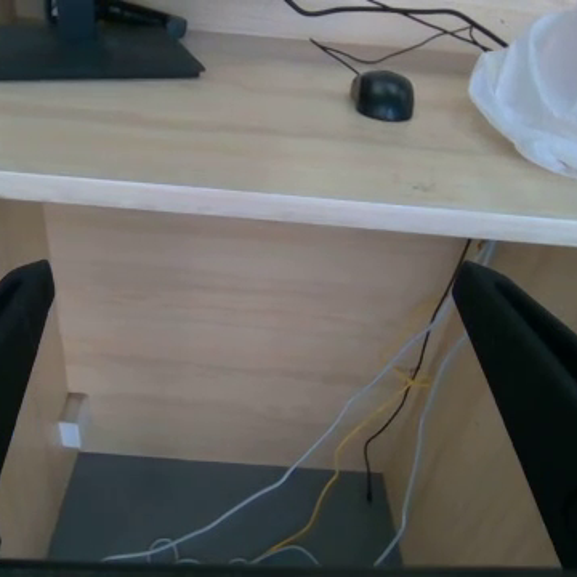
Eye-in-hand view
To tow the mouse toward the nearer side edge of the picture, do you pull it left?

no

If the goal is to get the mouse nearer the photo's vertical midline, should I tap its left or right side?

right

